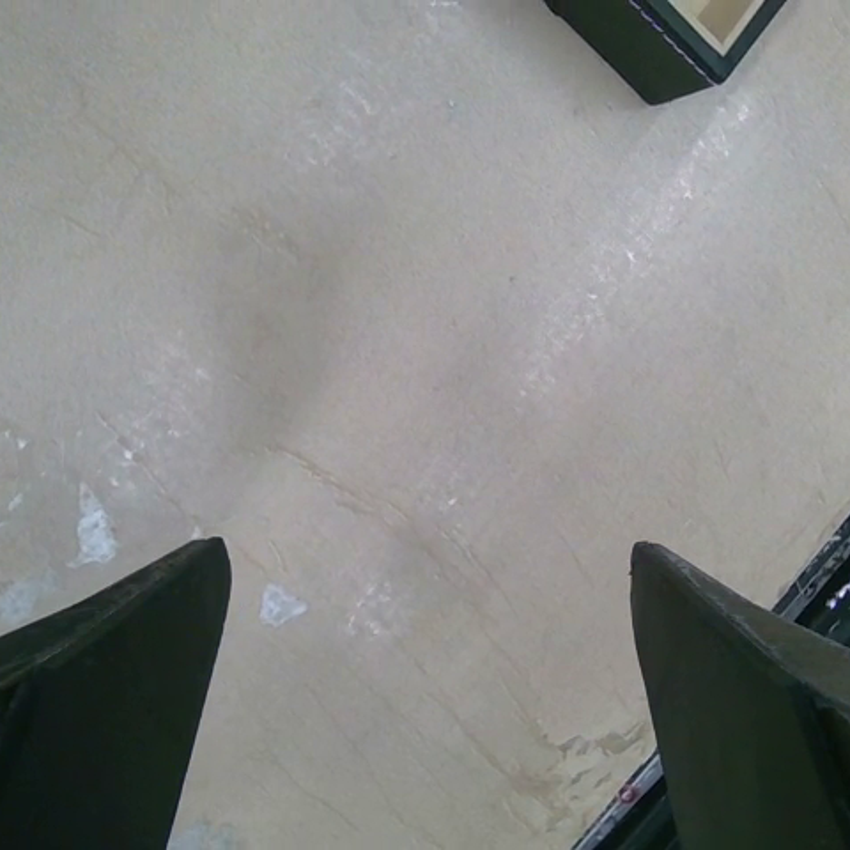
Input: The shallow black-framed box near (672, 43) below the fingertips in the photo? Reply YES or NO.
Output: NO
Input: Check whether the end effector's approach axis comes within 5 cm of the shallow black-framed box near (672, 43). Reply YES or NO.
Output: NO
